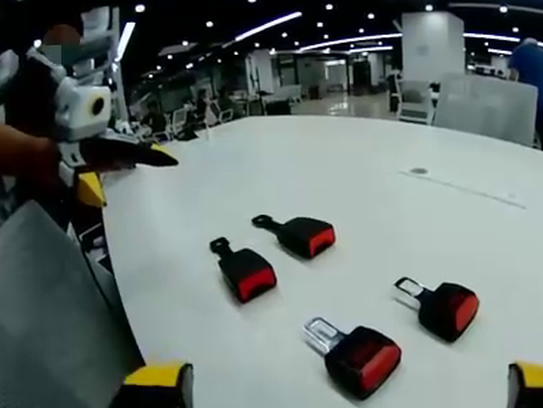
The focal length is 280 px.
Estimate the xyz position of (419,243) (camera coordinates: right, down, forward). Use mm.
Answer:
(191, 49, 327)

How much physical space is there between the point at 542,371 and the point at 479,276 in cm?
23.7

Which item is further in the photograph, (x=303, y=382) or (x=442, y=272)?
(x=442, y=272)

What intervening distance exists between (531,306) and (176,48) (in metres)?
7.260

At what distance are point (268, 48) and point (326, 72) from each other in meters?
1.540

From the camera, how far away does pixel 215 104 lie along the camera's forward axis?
5.433 meters

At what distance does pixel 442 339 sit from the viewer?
192mm

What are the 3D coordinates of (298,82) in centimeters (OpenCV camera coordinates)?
(49.9, -290.2, 624.2)

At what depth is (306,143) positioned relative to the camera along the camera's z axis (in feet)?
3.005

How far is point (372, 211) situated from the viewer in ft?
1.397

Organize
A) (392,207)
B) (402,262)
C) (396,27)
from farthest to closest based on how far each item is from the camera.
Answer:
(396,27)
(392,207)
(402,262)

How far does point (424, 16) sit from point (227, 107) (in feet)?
14.005

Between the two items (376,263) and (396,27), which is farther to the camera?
(396,27)

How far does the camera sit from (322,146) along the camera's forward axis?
0.852m

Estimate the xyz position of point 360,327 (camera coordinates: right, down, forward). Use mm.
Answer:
(70, 100, 203)

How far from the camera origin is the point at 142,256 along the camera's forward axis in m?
0.431

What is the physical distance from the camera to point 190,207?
1.898 ft

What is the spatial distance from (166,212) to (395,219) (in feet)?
1.493

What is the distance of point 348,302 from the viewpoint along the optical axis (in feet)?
0.861

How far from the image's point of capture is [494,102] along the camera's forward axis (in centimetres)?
80.2

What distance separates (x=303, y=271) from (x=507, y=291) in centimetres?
24.0

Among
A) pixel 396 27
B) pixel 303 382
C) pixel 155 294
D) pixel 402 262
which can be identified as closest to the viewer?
pixel 303 382

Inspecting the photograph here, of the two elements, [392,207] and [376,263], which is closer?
[376,263]
